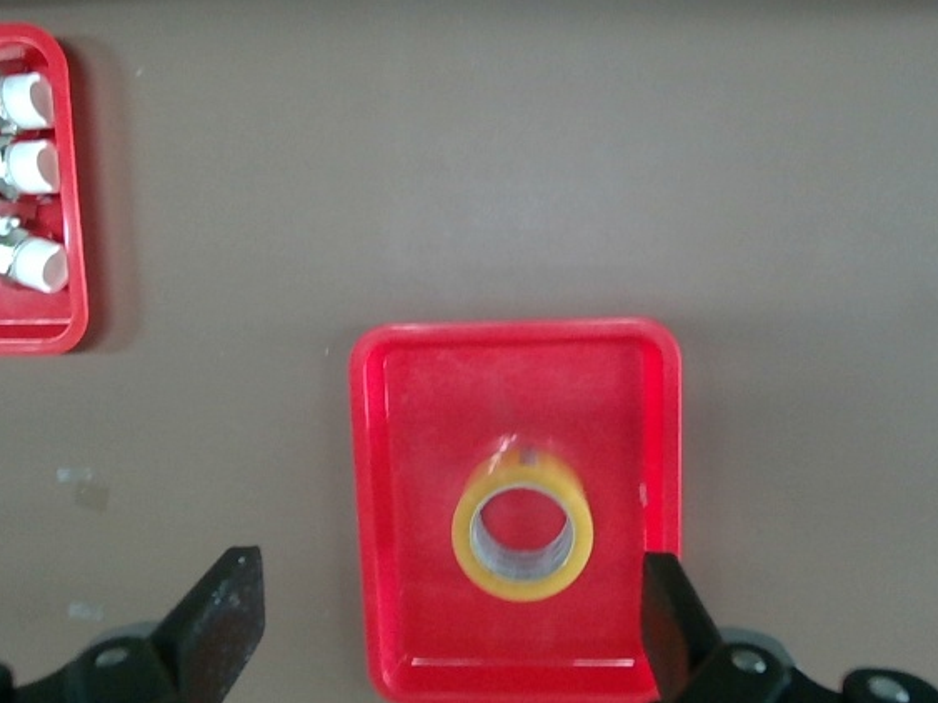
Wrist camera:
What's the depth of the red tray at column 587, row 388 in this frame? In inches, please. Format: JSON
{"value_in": 21.5}

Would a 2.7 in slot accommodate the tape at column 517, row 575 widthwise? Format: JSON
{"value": false}

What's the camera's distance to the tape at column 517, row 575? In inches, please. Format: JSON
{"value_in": 20.7}

